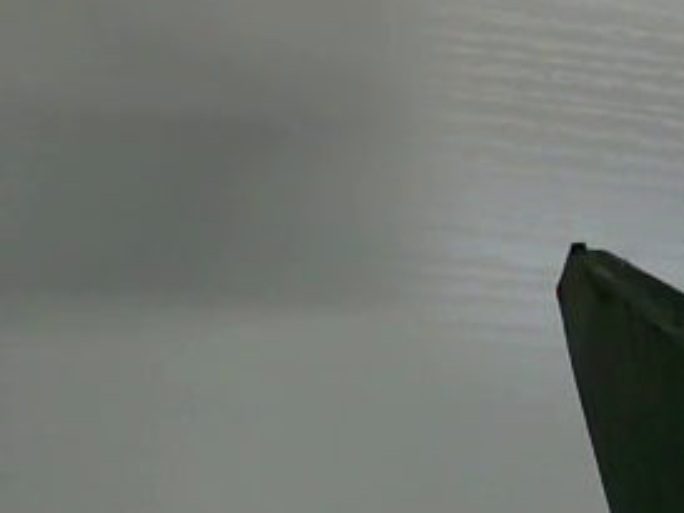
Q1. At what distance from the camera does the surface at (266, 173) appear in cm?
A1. Its depth is about 21.8 centimeters.

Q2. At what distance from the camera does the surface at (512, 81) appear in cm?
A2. Its depth is about 21.2 centimeters.

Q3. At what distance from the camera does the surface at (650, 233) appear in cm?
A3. Its depth is about 23.0 centimeters.

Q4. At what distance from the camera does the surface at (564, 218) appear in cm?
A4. Its depth is about 22.7 centimeters.

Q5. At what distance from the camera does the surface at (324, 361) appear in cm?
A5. Its depth is about 24.0 centimeters.

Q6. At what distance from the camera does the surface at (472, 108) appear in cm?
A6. Its depth is about 21.4 centimeters.

